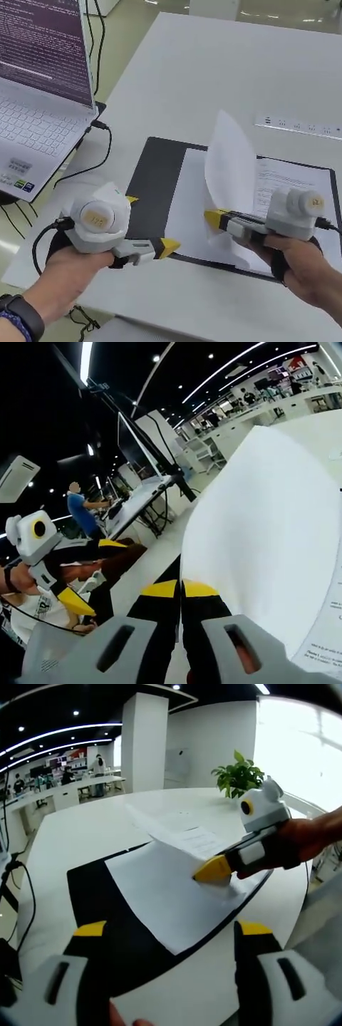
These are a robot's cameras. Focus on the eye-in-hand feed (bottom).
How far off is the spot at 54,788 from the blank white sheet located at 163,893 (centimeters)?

309.9 cm

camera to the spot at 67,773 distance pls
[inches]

115.0 in

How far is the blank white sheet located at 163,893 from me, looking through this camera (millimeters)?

295 mm

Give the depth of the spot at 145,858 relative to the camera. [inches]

15.2 in

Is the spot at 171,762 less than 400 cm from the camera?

yes

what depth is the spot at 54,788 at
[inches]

78.9 in

